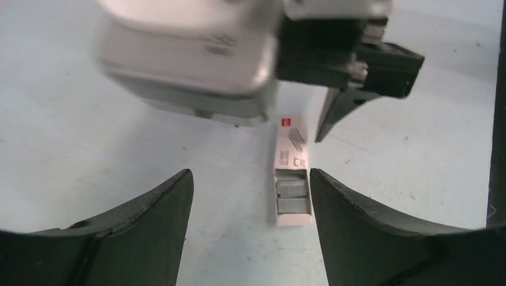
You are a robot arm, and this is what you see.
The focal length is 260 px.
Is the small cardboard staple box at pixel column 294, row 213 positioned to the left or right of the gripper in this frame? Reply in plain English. Right.
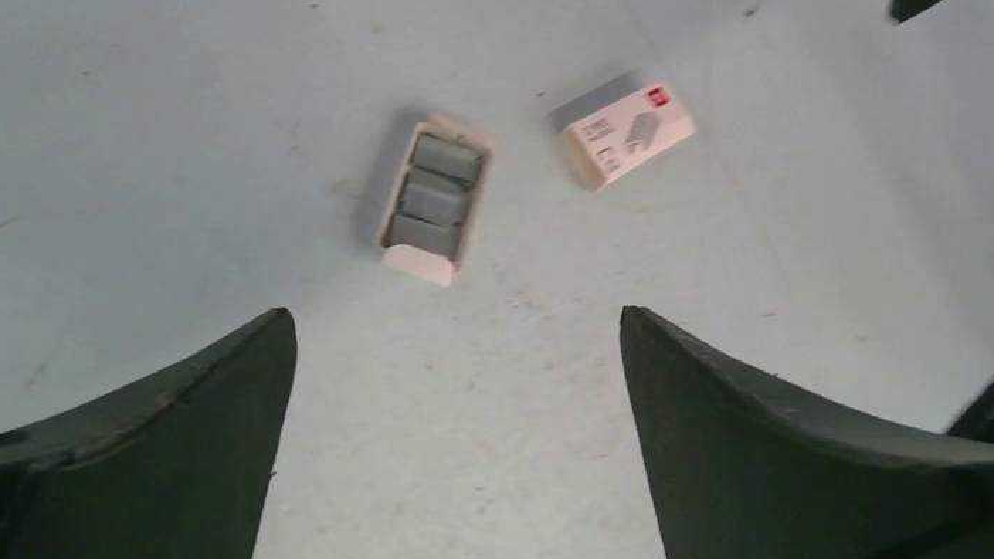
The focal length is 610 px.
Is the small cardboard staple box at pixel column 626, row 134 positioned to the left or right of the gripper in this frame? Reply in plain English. Right.
